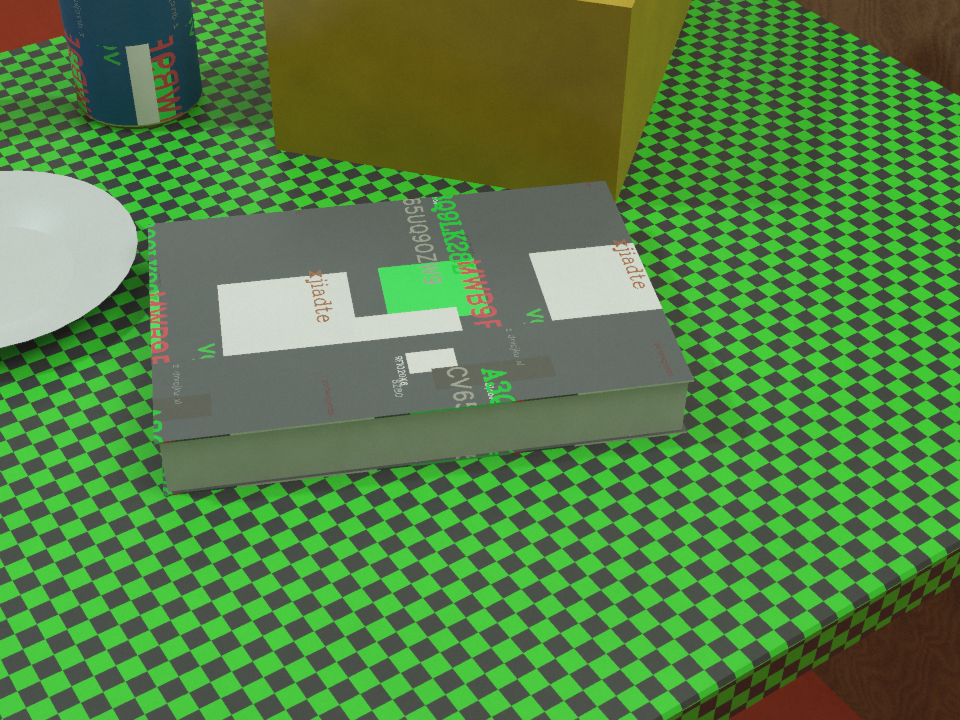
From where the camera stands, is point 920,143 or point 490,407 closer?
point 490,407

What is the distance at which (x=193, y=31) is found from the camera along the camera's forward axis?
86.7 cm

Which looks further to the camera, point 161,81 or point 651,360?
point 161,81

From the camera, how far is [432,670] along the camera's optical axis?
0.576 meters

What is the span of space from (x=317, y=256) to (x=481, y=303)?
8.8 centimetres

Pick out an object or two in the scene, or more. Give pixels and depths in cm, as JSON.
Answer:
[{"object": "book", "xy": [403, 336], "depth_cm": 68.0}]

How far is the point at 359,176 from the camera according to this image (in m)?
0.838

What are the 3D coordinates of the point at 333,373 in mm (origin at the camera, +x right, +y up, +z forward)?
(-65, -6, 660)

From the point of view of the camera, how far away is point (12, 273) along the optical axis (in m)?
0.759

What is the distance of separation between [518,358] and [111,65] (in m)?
0.330

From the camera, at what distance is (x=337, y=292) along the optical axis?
2.311 ft

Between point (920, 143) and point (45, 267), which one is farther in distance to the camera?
point (920, 143)

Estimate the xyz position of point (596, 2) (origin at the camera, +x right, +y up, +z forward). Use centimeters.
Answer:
(5.8, 18.0, 74.4)

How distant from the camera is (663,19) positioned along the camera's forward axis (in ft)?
2.866

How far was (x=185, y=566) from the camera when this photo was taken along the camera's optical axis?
61.5 centimetres

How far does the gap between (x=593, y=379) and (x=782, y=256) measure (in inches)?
7.04

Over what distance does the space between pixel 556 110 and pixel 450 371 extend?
0.196 meters

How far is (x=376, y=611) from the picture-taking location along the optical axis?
23.56 inches
